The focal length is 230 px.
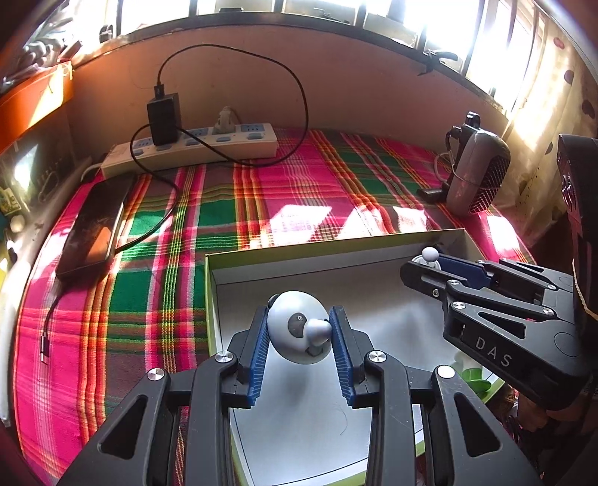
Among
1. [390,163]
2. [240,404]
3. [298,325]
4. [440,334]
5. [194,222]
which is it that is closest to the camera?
[240,404]

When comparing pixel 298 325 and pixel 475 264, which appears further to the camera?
pixel 475 264

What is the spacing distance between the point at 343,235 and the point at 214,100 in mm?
317

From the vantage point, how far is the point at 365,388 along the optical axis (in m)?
0.06

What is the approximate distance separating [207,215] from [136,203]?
9.8 centimetres

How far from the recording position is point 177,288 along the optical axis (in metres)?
0.15

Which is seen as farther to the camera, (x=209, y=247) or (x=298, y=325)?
(x=209, y=247)

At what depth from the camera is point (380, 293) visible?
0.571 ft

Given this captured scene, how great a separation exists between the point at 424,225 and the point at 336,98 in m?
0.28

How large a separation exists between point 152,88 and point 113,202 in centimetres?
23.1

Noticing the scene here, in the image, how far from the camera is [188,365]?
4.82 inches

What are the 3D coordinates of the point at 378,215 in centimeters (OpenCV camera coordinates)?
(8.6, -4.1, 23.5)

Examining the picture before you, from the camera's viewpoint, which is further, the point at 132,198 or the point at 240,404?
the point at 132,198

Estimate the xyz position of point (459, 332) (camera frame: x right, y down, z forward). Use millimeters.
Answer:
(69, 34, 78)

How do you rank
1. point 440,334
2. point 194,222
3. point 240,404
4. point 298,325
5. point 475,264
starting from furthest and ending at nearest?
1. point 194,222
2. point 440,334
3. point 475,264
4. point 298,325
5. point 240,404

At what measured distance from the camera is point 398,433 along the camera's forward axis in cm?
4.1

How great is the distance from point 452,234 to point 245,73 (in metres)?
0.38

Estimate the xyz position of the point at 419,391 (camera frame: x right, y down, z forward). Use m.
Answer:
(0.041, 0.046, 0.060)

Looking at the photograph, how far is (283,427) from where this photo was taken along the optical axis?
0.349ft

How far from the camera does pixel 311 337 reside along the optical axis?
4.02 inches

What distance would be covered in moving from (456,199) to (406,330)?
210 millimetres

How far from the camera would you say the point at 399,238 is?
0.17m

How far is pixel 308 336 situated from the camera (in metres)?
0.10
